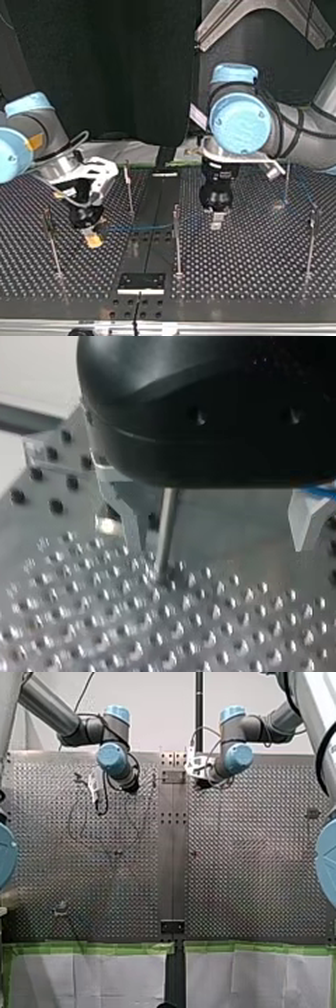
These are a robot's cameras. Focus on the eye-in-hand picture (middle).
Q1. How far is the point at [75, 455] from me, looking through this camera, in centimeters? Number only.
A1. 37.6

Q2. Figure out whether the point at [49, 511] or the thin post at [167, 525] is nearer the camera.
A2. thin post at [167, 525]

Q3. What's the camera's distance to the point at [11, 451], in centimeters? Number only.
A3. 151.6

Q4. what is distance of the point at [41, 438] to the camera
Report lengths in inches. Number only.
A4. 16.2

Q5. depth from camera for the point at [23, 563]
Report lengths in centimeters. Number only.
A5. 28.1

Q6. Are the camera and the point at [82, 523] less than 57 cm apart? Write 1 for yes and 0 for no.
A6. 1

